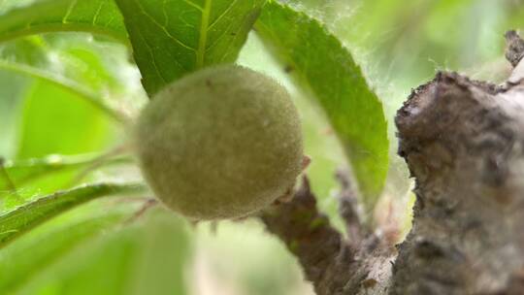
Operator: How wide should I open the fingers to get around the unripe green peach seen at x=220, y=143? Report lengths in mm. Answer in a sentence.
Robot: A gripper closing on the unripe green peach seen at x=220, y=143 needs an opening of about 25 mm.
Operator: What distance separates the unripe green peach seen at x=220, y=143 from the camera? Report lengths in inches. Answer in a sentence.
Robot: Along the camera's viewing axis, the unripe green peach seen at x=220, y=143 is 6.4 in out.
